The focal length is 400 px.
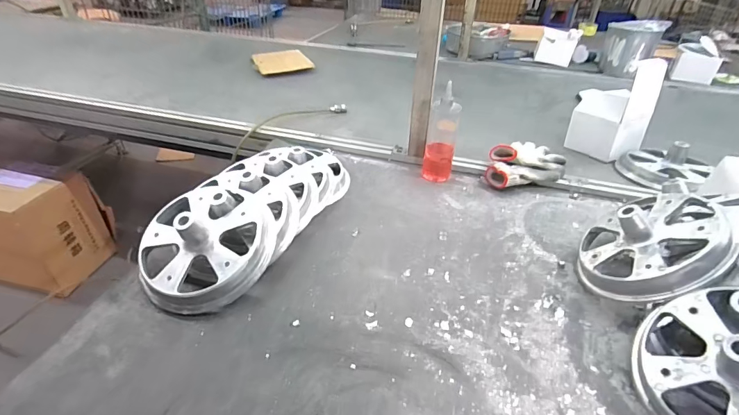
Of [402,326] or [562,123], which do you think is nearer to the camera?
[402,326]

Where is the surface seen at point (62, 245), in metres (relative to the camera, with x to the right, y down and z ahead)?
(-1.057, 0.130, 1.370)

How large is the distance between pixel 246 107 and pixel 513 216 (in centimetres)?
84.9

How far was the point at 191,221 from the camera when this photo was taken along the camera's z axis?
1.826 ft

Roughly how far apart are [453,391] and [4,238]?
148.2cm

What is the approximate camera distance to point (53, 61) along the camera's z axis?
1519 mm

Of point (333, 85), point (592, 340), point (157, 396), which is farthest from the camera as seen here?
point (333, 85)

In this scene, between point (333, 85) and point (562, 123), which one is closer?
point (562, 123)

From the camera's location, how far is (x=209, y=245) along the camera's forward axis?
58.0cm

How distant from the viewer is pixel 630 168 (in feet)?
2.839

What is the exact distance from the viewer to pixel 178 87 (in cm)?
130.5

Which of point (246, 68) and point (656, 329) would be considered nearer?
point (656, 329)

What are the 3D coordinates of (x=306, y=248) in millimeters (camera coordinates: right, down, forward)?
(-107, 69, 677)

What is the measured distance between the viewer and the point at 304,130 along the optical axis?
3.284ft

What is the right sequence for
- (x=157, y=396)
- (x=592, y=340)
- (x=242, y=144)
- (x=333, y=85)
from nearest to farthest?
(x=157, y=396), (x=592, y=340), (x=242, y=144), (x=333, y=85)

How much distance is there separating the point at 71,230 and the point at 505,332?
148.9cm

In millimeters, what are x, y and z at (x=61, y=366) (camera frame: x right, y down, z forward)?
(-374, 193, 483)

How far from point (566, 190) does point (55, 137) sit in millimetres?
2530

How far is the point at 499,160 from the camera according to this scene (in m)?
0.839

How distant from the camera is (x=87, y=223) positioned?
1446mm

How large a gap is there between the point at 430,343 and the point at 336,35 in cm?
155.2

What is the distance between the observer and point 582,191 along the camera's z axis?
819 mm

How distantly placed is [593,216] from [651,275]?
24.2cm
